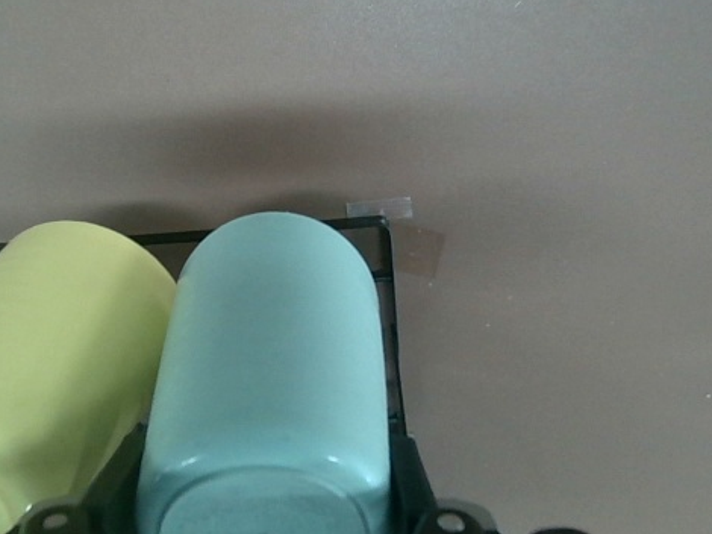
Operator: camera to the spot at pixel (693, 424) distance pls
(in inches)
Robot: 13in
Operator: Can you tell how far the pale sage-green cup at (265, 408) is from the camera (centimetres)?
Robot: 12cm
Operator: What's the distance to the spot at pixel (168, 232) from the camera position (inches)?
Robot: 11in
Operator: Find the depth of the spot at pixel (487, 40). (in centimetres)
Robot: 25cm
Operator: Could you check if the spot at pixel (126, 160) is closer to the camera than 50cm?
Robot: yes
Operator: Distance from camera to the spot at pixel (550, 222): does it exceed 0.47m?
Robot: no
